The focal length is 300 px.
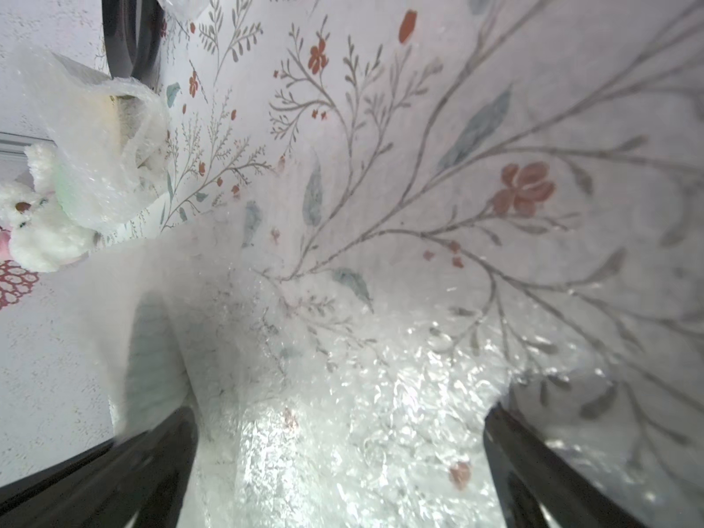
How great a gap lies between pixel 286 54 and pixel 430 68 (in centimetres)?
8.7

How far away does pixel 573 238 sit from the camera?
0.082 meters

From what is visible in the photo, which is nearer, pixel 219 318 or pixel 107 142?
pixel 219 318

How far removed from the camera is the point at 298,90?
14.7cm

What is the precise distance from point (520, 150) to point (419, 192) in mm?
33

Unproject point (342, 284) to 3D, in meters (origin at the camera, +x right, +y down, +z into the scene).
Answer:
(-0.005, 0.009, 0.139)

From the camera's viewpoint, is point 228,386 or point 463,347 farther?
point 228,386

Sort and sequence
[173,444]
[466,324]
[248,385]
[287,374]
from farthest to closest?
[248,385], [287,374], [466,324], [173,444]

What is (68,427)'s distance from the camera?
1.998 feet

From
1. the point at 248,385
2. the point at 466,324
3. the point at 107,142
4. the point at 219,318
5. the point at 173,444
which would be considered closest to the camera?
the point at 173,444

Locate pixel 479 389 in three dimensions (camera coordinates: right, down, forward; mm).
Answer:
(43, 40, 102)

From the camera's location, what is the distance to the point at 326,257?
0.473ft

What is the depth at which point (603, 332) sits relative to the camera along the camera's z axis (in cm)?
8.0

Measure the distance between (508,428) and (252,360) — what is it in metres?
0.161

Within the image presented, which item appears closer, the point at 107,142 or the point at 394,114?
the point at 394,114

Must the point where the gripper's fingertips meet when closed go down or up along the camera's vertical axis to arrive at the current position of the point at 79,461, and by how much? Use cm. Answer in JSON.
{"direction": "down", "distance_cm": 3.4}

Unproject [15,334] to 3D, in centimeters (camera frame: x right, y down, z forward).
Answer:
(-68.7, 13.3, 57.6)

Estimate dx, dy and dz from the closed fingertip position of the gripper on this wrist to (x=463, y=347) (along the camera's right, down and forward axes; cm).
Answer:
(4.1, -2.2, 0.9)

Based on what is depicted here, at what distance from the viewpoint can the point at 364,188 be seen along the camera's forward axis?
126 mm

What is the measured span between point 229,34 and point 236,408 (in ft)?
0.795

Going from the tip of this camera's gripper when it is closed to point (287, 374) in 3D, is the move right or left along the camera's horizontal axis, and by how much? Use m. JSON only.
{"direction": "left", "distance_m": 0.035}

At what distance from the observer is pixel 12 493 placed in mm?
106

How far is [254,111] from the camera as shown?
173 mm

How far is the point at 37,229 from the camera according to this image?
0.444 m

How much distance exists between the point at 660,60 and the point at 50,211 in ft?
2.216

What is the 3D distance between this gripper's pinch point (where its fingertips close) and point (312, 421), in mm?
77

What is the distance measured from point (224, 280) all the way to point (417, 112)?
0.572ft
